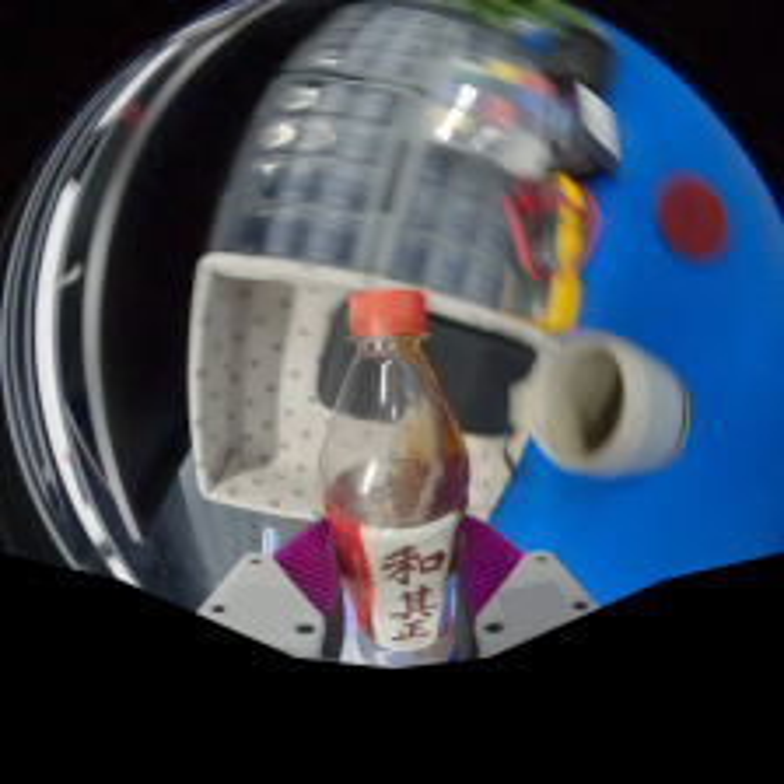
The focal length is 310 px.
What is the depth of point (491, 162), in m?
0.251
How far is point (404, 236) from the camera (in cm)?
30.9
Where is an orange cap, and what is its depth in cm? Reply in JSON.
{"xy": [386, 313], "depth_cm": 9.6}
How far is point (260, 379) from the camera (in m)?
0.315
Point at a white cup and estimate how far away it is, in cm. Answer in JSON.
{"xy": [596, 404], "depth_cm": 17.5}
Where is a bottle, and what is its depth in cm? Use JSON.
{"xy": [393, 453], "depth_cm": 9.7}
